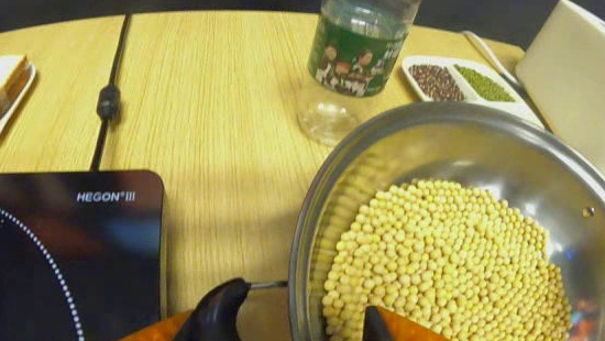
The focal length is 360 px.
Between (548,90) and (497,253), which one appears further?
(548,90)

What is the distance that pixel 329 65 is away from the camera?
0.215 metres

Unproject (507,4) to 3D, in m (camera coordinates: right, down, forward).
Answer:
(0.403, -0.357, 0.522)

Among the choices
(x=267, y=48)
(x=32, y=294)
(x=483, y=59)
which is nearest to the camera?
(x=32, y=294)

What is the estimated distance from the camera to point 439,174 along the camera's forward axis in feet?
0.797

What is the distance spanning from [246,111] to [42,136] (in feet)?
0.625

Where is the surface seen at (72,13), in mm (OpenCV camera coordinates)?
(-374, -294, 431)

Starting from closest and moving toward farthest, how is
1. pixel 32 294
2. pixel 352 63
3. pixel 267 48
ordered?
pixel 32 294 → pixel 352 63 → pixel 267 48

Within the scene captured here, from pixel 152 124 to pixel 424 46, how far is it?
0.387 m

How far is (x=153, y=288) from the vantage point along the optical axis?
14.6 centimetres

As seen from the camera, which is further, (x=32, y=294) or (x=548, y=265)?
(x=548, y=265)

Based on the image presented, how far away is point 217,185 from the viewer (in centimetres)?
24.9

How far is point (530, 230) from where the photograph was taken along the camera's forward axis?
0.761 ft

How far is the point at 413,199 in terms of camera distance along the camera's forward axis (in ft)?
0.752

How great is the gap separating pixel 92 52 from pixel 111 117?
16.7 centimetres

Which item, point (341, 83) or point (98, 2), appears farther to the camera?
point (98, 2)

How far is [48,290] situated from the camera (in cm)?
12.8

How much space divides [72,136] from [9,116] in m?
0.078

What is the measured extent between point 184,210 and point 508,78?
1.556 ft

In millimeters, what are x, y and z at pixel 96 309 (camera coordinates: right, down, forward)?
(-94, 74, 130)

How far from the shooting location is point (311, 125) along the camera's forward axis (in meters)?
0.272

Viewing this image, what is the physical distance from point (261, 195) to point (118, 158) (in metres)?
0.118

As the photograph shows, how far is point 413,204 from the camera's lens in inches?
8.96
